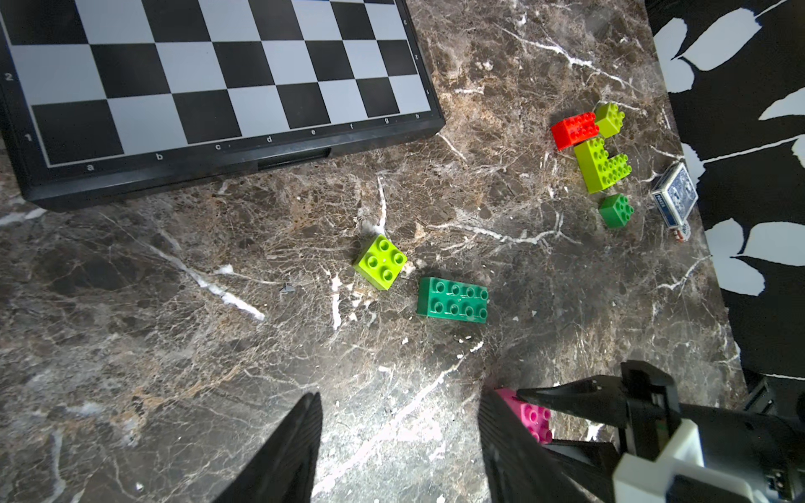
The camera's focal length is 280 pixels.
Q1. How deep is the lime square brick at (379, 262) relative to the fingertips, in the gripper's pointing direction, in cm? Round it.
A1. 13

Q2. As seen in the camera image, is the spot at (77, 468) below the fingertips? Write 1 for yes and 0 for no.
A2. 1

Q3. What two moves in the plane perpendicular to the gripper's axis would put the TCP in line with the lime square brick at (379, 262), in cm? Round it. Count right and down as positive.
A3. -1, 3

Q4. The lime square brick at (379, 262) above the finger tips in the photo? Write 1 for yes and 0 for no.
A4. 1

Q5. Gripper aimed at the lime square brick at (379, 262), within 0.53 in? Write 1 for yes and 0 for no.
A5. 0

